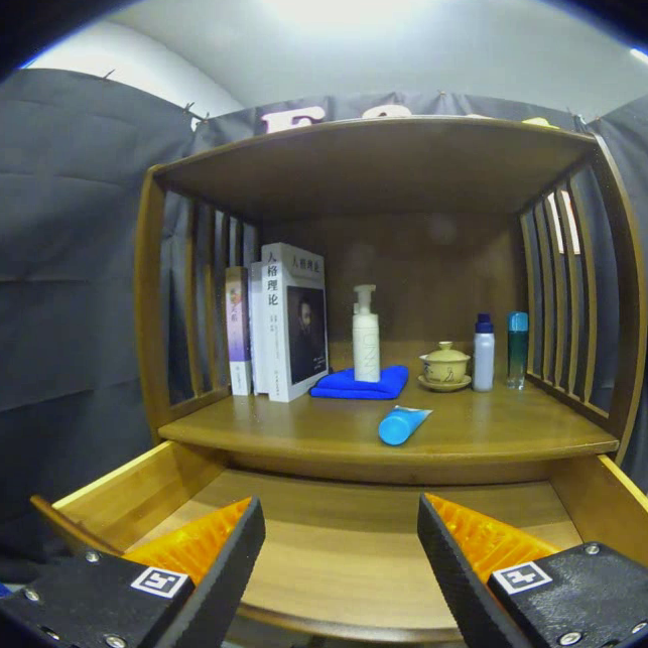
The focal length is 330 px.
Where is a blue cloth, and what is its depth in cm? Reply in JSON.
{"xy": [339, 386], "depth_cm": 50.8}
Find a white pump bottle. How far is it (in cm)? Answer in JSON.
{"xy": [365, 320], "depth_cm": 53.7}
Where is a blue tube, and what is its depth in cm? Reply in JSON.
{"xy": [396, 426], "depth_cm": 30.6}
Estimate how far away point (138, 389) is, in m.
0.887
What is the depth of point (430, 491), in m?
0.397
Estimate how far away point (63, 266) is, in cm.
65.4
